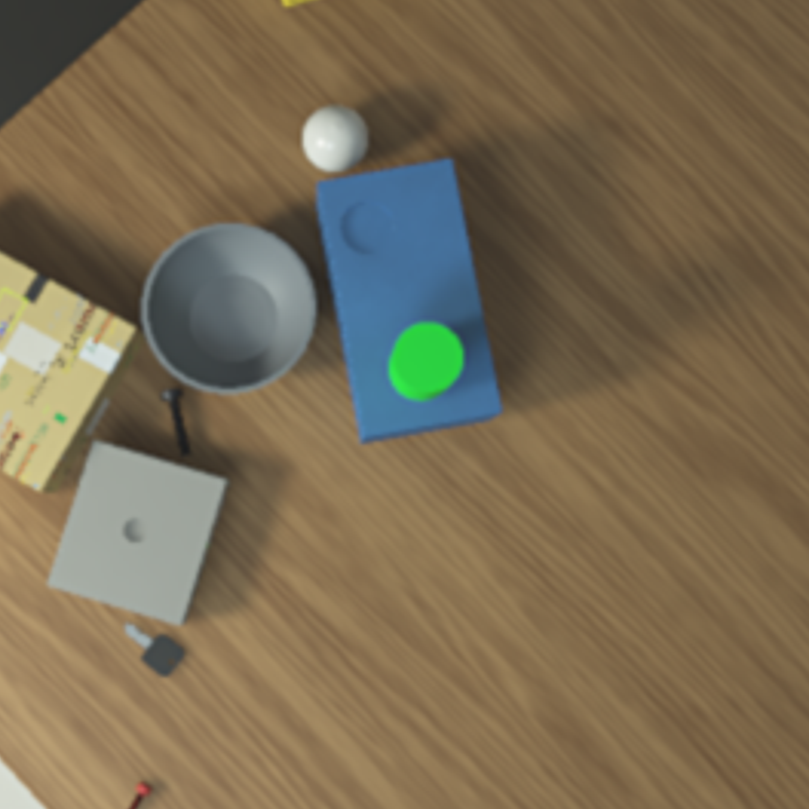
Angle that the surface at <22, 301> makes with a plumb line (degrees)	90
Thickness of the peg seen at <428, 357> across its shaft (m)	0.040
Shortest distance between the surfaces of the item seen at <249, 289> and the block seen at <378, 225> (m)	0.013
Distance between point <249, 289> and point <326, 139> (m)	0.111
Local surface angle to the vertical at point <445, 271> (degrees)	90
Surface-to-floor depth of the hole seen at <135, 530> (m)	0.004
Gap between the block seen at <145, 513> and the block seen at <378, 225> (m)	0.090
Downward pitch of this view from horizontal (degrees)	83
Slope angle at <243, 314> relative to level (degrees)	0
